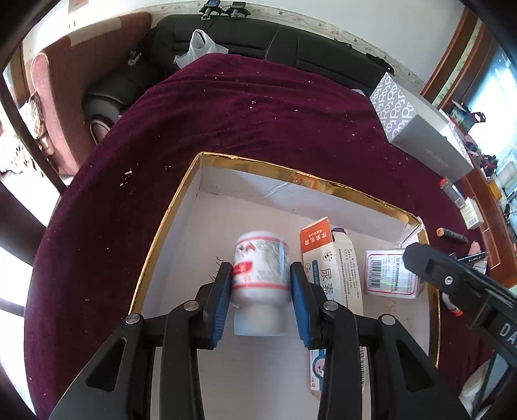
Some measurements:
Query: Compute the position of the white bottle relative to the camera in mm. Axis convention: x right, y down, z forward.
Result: (1, 33, 94)
